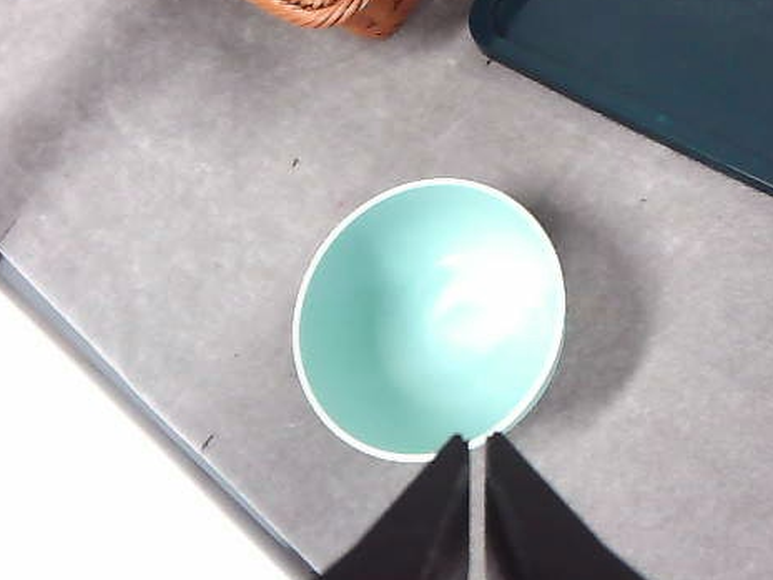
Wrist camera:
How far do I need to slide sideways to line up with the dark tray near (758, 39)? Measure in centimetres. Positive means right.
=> +13.2
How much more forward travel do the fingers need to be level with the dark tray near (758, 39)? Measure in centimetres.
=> 26.3
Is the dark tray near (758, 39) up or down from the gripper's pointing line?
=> up
